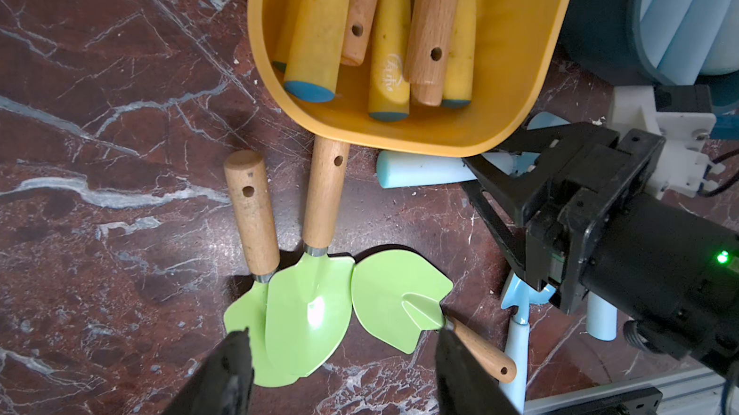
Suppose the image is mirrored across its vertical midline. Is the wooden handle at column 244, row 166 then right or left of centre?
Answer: right
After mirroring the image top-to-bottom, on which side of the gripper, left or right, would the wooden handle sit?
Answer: left
